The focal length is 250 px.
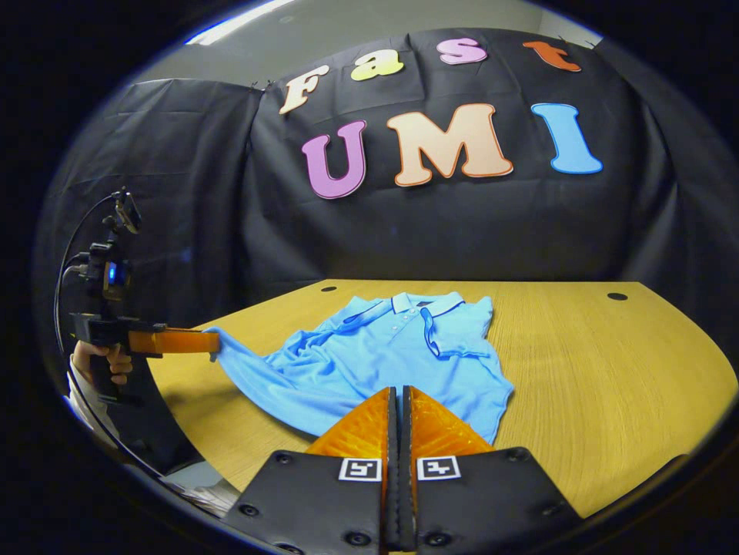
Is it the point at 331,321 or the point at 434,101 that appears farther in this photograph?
the point at 434,101

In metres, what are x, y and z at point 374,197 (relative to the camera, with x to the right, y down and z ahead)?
(0.011, -0.302, 0.785)

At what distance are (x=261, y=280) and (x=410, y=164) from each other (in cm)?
83.7

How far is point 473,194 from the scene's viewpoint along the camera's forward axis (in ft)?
2.096

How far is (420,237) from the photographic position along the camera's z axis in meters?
0.754

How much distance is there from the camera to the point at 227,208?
84.1 cm

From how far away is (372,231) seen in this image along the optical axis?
82.4 cm

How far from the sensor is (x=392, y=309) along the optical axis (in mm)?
537

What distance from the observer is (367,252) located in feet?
2.809

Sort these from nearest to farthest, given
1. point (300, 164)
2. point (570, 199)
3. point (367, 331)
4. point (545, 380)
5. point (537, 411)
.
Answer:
point (537, 411)
point (545, 380)
point (367, 331)
point (570, 199)
point (300, 164)

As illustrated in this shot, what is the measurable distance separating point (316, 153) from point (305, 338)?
77.3cm

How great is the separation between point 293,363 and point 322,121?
3.123 feet

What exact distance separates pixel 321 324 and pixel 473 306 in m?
0.307

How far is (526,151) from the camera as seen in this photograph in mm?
519

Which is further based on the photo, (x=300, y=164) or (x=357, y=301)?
(x=300, y=164)

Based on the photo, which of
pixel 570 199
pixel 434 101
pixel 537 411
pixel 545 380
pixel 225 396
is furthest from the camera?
pixel 434 101

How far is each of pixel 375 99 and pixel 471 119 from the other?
364mm

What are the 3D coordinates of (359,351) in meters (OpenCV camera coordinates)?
(-0.017, 0.134, 0.376)

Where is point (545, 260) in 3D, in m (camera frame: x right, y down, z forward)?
(0.508, -0.060, 0.582)

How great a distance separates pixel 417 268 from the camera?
2.599ft

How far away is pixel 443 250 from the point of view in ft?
2.399

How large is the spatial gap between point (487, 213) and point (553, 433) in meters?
0.653

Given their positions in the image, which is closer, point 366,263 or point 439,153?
point 439,153
